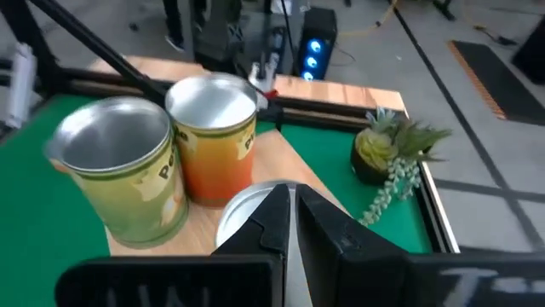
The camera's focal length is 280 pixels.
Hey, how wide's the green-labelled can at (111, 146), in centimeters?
approximately 6.9 cm

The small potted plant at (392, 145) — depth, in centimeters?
approximately 44.2 cm

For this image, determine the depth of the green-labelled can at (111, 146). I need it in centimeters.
approximately 16.7 cm

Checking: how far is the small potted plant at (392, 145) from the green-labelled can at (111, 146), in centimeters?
approximately 40.0 cm

